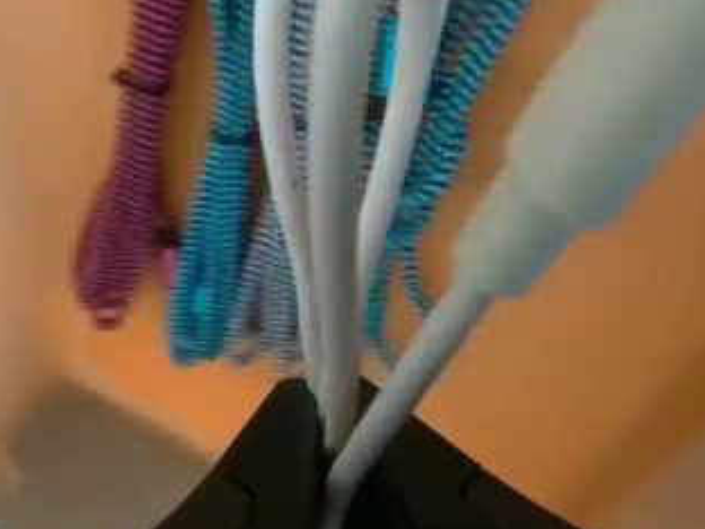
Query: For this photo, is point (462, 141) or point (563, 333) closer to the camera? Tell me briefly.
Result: Point (462, 141) is closest.
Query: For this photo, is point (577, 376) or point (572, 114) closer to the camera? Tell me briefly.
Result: Point (572, 114) is closest.
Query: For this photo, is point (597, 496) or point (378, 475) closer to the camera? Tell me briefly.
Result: Point (378, 475) is closest.
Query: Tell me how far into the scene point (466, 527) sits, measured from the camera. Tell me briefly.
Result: Roughly 6.4 centimetres from the viewpoint.
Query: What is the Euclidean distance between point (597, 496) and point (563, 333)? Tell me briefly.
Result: Close to 5.4 centimetres.
